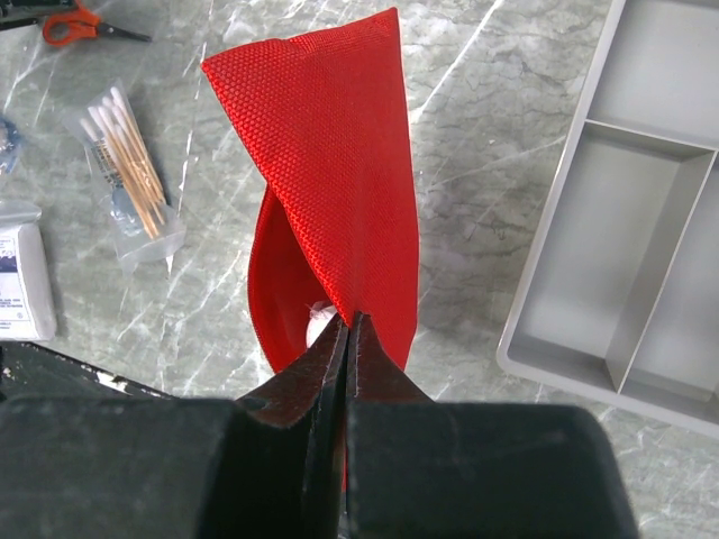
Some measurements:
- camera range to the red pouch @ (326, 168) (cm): 12
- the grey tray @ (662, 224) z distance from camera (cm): 26
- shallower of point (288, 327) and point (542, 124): point (288, 327)
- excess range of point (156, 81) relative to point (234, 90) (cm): 22
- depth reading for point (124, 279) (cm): 36
